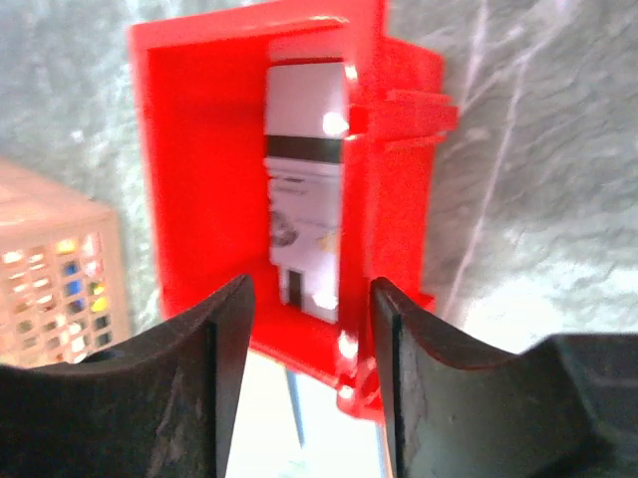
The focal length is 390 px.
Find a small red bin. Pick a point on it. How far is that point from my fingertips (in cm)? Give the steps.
Where the fingertips would meet: pixel (318, 280), depth ≈ 14.9 cm
Small red bin: pixel (200, 65), depth ≈ 17.9 cm
Forward = object depth - fingertip depth = 17.9 - 14.9 = 3.0 cm
Right of the fingertips ≈ -5.5 cm
Down from the fingertips ≈ -9.6 cm
Straight-line distance = sqrt(forward^2 + right^2 + down^2) = sqrt(3.0^2 + (-5.5)^2 + (-9.6)^2) = 11.5 cm
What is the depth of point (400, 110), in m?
0.12
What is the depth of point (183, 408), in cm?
7.5
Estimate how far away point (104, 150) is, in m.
0.36
